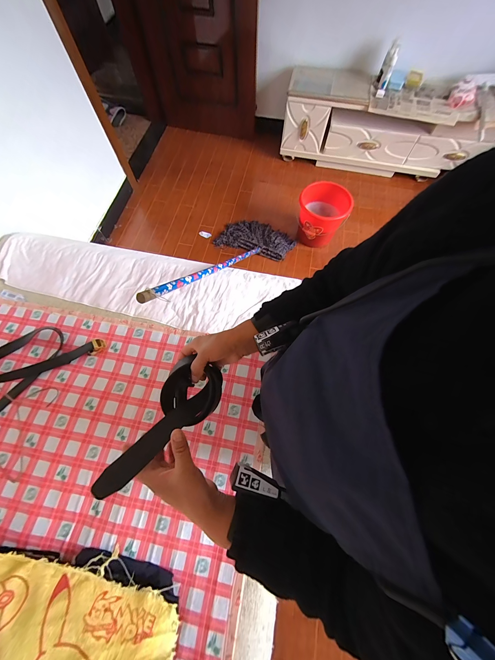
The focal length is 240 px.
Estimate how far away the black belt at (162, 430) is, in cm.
36.4
